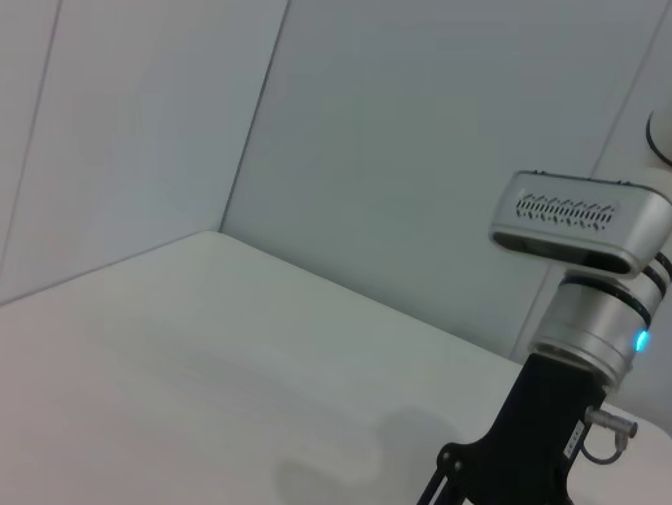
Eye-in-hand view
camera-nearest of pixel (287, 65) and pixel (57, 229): Pixel (57, 229).
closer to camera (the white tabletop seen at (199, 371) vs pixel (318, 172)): The white tabletop seen at (199, 371).
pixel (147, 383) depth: 61.5 cm.
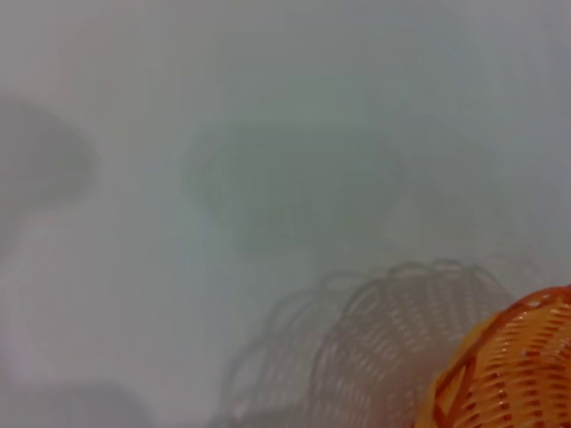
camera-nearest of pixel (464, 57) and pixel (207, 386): Pixel (207, 386).
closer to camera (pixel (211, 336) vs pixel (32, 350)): Pixel (32, 350).
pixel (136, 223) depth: 18.4 cm.
